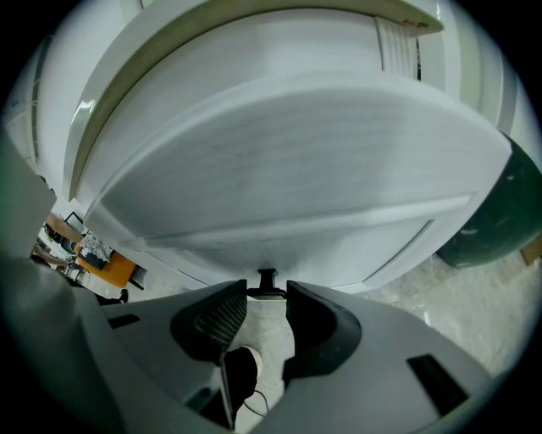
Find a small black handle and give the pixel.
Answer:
(266, 279)

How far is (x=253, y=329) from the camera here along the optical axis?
436 millimetres
